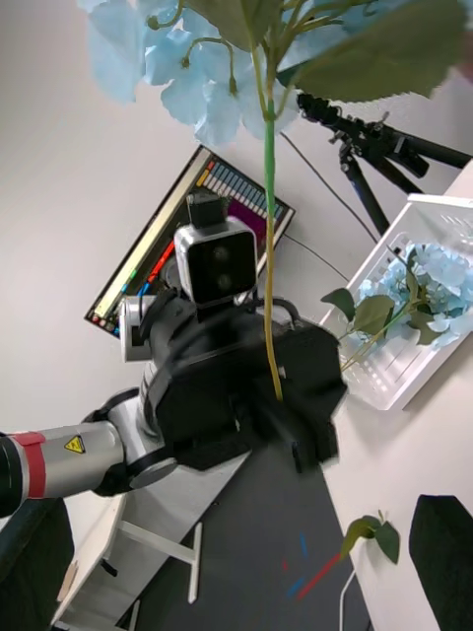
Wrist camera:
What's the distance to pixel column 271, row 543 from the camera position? About 213 centimeters.
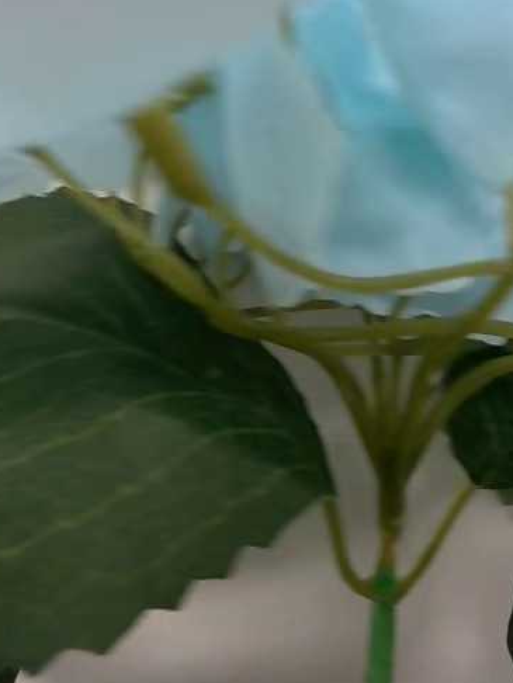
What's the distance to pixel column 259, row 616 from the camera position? About 13 centimeters.
